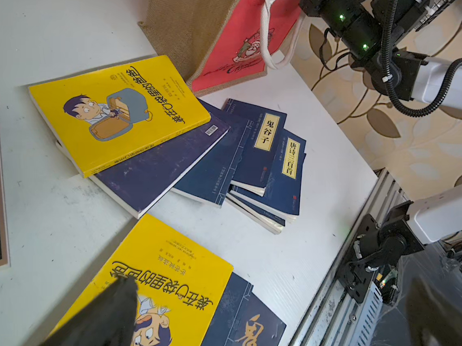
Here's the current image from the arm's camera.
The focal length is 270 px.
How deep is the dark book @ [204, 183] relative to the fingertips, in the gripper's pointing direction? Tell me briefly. 0.288 m ahead.
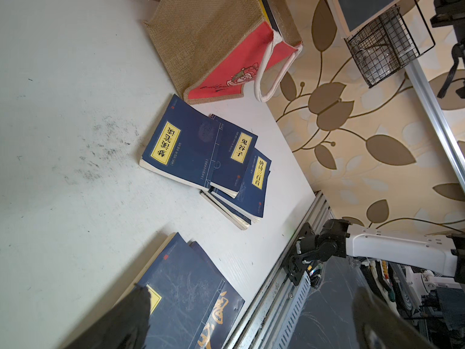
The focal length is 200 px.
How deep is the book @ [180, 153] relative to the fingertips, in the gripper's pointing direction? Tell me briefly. 0.317 m ahead.
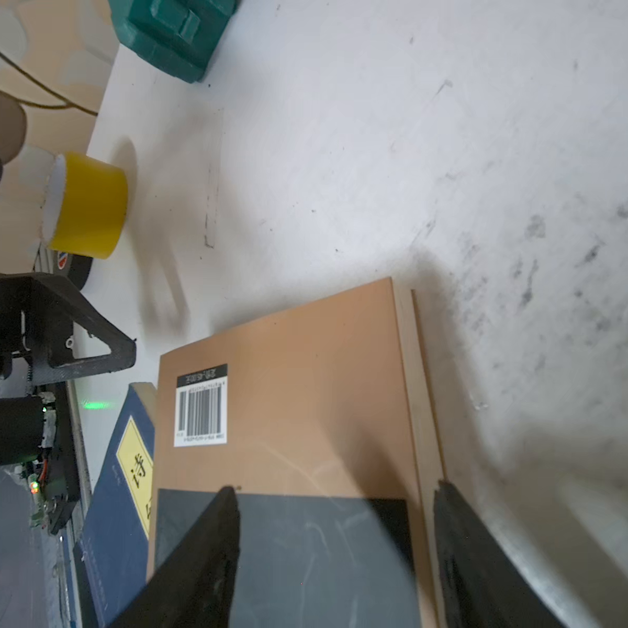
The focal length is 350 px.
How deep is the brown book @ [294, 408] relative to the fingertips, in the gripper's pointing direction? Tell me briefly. 0.035 m ahead.
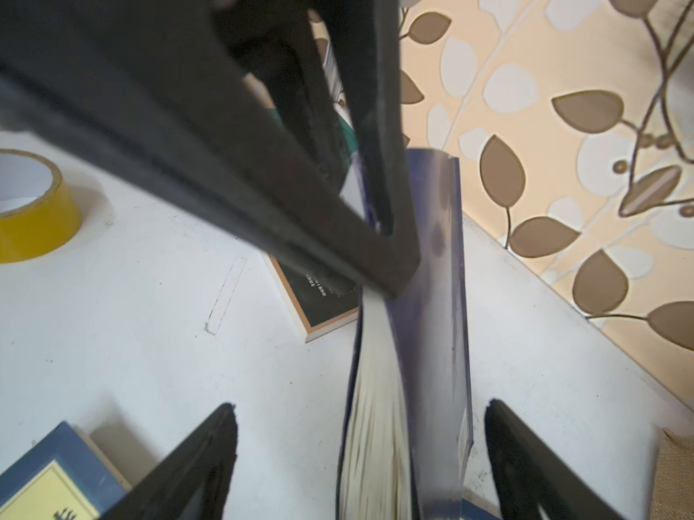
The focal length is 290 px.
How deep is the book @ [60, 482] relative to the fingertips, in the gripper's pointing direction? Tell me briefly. 0.033 m ahead.
